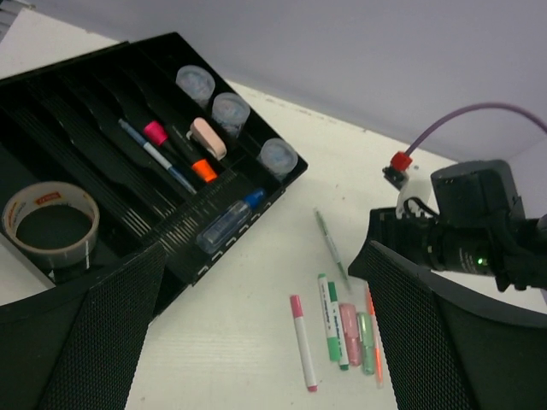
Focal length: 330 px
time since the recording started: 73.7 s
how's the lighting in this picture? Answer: a bit dim and greyish
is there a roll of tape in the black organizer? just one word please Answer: yes
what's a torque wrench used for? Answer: tightening bolts to a set torque
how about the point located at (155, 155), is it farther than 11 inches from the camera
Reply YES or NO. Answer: YES.
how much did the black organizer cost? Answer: can't tell from the photo
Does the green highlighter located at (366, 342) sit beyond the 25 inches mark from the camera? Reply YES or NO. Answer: NO.
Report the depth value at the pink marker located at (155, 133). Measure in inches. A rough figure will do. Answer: 19
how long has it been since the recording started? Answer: it's been 73.7 seconds since the recording started.
